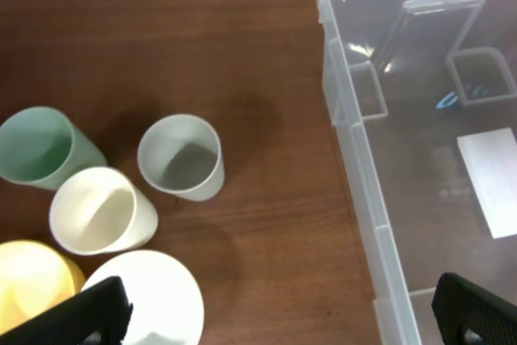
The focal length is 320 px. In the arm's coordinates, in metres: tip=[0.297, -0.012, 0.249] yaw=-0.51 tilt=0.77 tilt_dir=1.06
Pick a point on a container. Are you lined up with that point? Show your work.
Container: at (463, 78)
Going straight down, the gripper lands at: (283, 285)
Offset right in the picture ≈ 0.232 m
Offset up in the picture ≈ 0.258 m
Picture right, in the arm's axes = (cos(yaw), sin(yaw)) = (cos(-0.51), sin(-0.51)) = (0.873, -0.488)
Picture up, in the arm's axes = (-sin(yaw), cos(yaw)) = (0.488, 0.873)
Move = offset right · picture right + offset up · picture up = 0.232 · (0.873, -0.488) + 0.258 · (0.488, 0.873) = (0.328, 0.112) m
New position = tip + move = (0.297, -0.012) + (0.328, 0.112) = (0.625, 0.100) m
Length of the move = √(0.328² + 0.112²) = 0.347 m
Lined up (within 0.02 m)? 0.347 ≥ 0.02, so no
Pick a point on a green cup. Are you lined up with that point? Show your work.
Green cup: at (41, 149)
Going straight down, the gripper lands at: (283, 285)
Offset right in the picture ≈ -0.264 m
Offset up in the picture ≈ 0.139 m
Picture right, in the arm's axes = (cos(yaw), sin(yaw)) = (cos(-0.51), sin(-0.51)) = (0.873, -0.488)
Picture up, in the arm's axes = (-sin(yaw), cos(yaw)) = (0.488, 0.873)
Move = offset right · picture right + offset up · picture up = -0.264 · (0.873, -0.488) + 0.139 · (0.488, 0.873) = (-0.163, 0.250) m
New position = tip + move = (0.297, -0.012) + (-0.163, 0.250) = (0.134, 0.238) m
Length of the move = √((-0.163)² + 0.250²) = 0.298 m
Lined up (within 0.02 m)? 0.298 ≥ 0.02, so no
